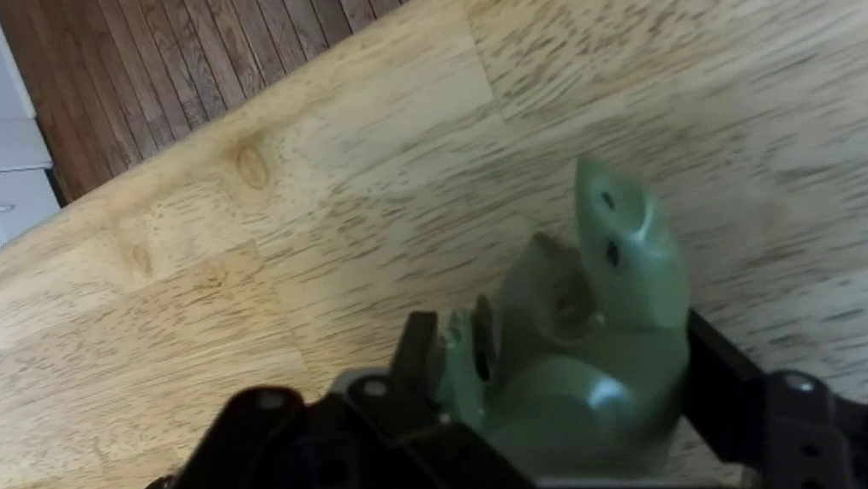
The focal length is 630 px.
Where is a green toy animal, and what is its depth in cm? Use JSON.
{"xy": [636, 354], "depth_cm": 13.3}
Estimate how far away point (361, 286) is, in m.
0.21
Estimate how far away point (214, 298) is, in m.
0.23
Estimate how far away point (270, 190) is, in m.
0.21
